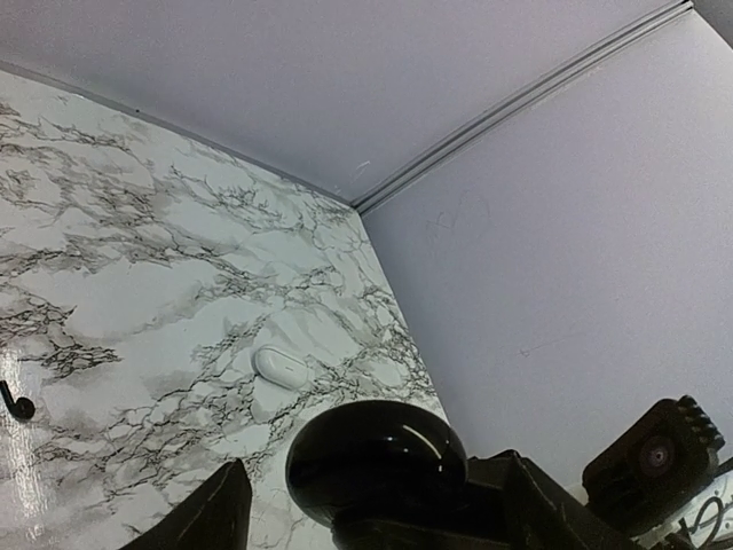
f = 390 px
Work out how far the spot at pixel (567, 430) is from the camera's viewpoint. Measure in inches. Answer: roughly 24.3 in
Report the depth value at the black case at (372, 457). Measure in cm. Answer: roughly 8.3 cm
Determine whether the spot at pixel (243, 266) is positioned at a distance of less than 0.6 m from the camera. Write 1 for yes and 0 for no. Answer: 1
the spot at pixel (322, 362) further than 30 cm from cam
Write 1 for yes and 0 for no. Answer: 1
